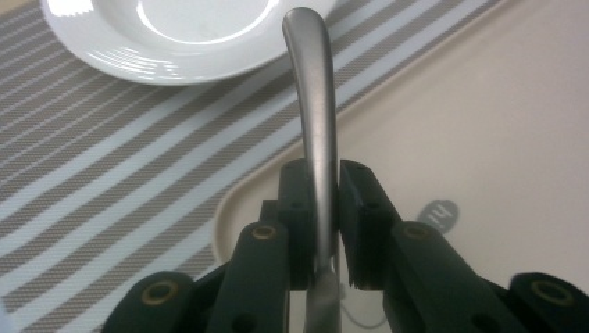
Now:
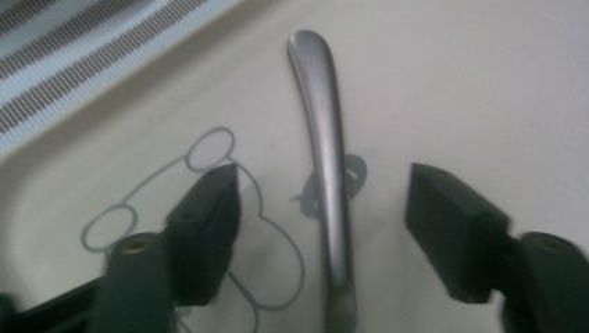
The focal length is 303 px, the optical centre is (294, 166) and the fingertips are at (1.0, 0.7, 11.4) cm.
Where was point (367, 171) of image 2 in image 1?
[458, 212]
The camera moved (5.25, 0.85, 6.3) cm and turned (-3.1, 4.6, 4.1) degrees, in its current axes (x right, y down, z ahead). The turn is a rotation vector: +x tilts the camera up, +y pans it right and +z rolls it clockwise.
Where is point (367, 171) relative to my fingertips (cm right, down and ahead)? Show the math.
Match in image 1: (458, 212)
Lens distortion: small
Without the rotation = (458, 212) rotated by (3.1, -4.6, -4.1) degrees = (429, 183)
Shift in x = 429 - 367 = 62 px
Pixels from centre = 429 - 294 = 135 px
Depth = (focal length * move right - pixels from centre * move ahead) / shift = (303 * 5.25 - 135 * 6.3) / 62 = (1590.75 - 850.5) / 62 = 740.25 / 62 = 11.9 cm
Right of the camera = (x - centre x) * depth / focal length = (367 - 294) * 11.9 / 303 = 2.9 cm
Down from the camera = (y - centre y) * depth / focal length = (171 - 166) * 11.9 / 303 = 0.2 cm
Offset = (right, down, depth) - fingertips = (2.9, 0.2, 11.9) - (1.0, 0.7, 11.4) = (1.9, -0.5, 0.5) cm
Between the fingers? maybe
